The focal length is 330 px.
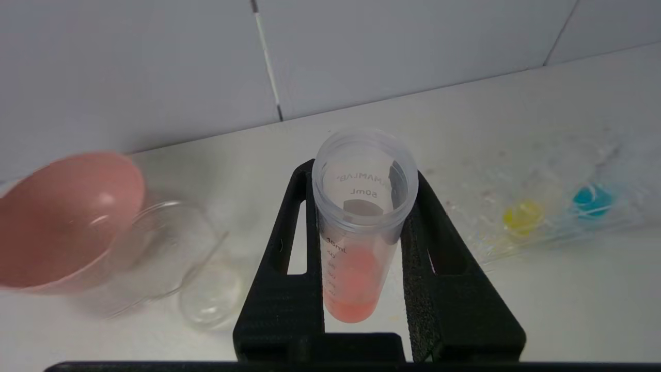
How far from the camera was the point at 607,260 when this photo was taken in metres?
0.326

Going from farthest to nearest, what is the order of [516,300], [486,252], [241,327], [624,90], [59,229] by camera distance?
[624,90], [59,229], [486,252], [516,300], [241,327]

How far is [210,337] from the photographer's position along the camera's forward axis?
31.0 centimetres

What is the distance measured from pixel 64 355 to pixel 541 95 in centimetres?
63.6

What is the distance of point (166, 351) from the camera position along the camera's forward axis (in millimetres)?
306

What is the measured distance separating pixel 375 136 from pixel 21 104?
429 millimetres

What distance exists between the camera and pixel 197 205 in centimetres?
39.6

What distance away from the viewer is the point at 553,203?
362 mm

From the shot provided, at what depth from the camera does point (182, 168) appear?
431 millimetres

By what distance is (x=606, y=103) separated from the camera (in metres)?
0.446

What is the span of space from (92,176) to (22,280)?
116 mm

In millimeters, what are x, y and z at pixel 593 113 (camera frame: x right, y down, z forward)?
(352, -92, 437)

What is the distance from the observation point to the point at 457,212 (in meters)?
0.362

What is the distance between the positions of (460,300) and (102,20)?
1.266 ft

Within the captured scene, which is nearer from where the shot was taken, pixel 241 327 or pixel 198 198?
pixel 241 327

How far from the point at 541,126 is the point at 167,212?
1.582 ft

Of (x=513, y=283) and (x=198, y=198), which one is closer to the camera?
(x=513, y=283)

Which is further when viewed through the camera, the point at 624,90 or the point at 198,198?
the point at 624,90

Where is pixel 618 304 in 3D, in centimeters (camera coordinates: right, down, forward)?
(26.6, 11.1, 30.2)

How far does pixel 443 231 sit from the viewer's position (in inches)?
3.60

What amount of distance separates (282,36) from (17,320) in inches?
15.84

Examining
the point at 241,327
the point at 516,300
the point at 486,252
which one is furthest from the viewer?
the point at 486,252

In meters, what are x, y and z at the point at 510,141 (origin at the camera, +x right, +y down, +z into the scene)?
(0.232, -0.053, 0.418)
